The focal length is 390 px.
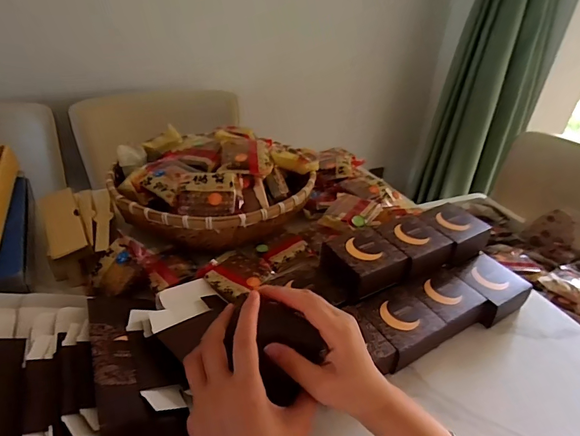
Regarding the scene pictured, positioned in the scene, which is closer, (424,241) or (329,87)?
(424,241)

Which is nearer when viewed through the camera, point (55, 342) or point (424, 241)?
point (55, 342)

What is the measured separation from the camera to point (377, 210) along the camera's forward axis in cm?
67.7

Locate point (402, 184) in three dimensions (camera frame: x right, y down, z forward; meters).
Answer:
(0.526, -0.159, 1.822)

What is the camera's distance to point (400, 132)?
168.9cm

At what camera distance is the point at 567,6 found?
3.679 feet

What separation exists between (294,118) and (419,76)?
1.737 feet

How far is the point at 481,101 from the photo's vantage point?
4.201 ft

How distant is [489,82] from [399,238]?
3.139 ft

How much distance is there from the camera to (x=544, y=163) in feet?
3.133

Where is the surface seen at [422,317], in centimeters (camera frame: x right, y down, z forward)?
(17.0, 12.8, 49.6)

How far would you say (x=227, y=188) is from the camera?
0.580 metres

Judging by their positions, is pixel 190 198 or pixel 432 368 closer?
pixel 432 368

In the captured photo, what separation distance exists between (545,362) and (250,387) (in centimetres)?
41.7

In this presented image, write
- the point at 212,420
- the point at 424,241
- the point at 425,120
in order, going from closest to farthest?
the point at 212,420, the point at 424,241, the point at 425,120

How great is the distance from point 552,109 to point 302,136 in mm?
949

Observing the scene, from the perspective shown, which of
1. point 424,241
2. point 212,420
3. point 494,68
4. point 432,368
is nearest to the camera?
point 212,420

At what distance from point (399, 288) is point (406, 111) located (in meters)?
1.284

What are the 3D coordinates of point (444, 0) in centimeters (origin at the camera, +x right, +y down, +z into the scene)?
(56.7, -79.5, 142.2)

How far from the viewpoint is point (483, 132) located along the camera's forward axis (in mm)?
1324

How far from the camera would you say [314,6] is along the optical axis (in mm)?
1372

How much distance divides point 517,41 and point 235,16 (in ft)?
3.063

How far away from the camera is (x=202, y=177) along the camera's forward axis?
586mm
